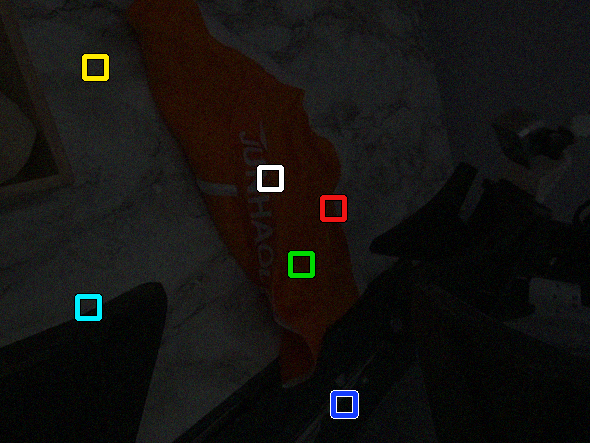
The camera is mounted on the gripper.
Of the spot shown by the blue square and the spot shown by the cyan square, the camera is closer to the spot shown by the cyan square.
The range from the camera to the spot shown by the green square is 40.3 cm.
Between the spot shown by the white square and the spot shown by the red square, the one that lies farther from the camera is the spot shown by the red square.
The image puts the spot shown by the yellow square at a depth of 29.5 cm.
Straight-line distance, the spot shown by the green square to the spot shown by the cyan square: 18.9 cm.
